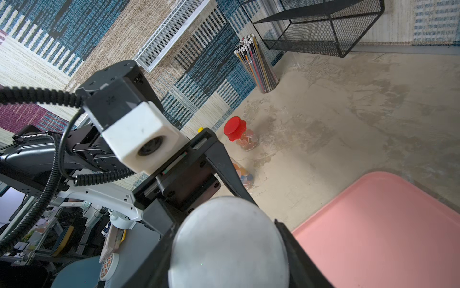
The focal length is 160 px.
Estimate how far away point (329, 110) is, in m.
0.421
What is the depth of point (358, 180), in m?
0.297
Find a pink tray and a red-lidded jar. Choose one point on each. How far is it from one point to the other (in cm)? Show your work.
Pink tray: at (382, 237), depth ≈ 24.6 cm
Red-lidded jar: at (238, 134), depth ≈ 47.9 cm
Difference in the image plane ≈ 25.7 cm
Depth difference = 47.9 − 24.6 = 23.3 cm
Straight-line distance = √(difference in the image plane² + depth difference²) = √(25.7² + 23.3²) = 34.7 cm
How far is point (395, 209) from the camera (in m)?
0.253
